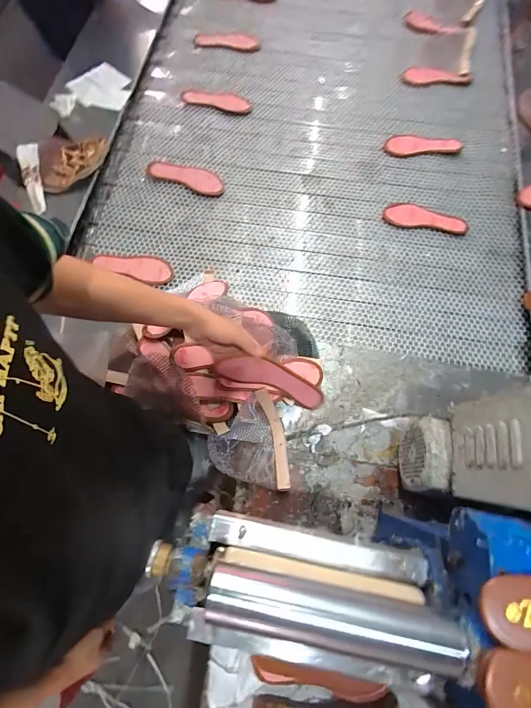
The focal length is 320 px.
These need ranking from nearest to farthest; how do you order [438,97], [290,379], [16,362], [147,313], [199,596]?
1. [16,362]
2. [199,596]
3. [147,313]
4. [290,379]
5. [438,97]

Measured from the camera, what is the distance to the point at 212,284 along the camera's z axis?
770 mm

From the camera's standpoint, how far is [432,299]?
84.6 cm

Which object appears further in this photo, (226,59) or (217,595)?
(226,59)

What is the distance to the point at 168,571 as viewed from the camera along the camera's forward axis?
14.95 inches

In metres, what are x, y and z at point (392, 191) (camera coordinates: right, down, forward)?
(0.370, -0.477, 0.943)

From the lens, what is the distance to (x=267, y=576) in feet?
1.10

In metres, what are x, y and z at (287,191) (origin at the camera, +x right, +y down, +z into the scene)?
(0.064, -0.475, 0.944)

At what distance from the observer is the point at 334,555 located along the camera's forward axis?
1.308 ft

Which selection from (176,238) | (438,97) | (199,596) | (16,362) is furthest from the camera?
(438,97)

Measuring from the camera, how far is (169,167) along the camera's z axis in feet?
3.08

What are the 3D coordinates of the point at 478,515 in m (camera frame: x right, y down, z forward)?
(0.246, 0.186, 0.372)

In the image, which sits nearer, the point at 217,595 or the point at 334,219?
the point at 217,595

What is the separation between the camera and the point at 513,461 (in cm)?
39.7

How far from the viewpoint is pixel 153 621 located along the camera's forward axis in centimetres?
123.3

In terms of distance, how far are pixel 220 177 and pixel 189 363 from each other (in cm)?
61.9

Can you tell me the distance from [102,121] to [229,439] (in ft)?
3.40

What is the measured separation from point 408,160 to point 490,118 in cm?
29.5

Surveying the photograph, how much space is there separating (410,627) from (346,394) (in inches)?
17.86

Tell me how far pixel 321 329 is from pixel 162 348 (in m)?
0.39

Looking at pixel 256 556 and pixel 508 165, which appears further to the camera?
pixel 508 165

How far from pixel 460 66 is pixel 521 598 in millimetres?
1416

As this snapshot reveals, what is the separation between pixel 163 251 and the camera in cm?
89.0
